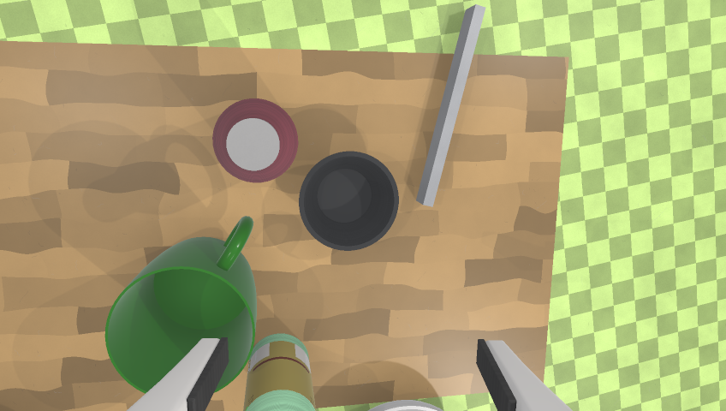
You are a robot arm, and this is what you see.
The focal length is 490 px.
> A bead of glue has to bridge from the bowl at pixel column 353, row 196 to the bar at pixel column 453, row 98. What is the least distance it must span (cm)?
3 cm
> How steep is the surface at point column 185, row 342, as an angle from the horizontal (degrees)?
85°
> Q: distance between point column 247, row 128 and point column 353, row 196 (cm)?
16 cm
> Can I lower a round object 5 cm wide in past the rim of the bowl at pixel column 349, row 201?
Yep
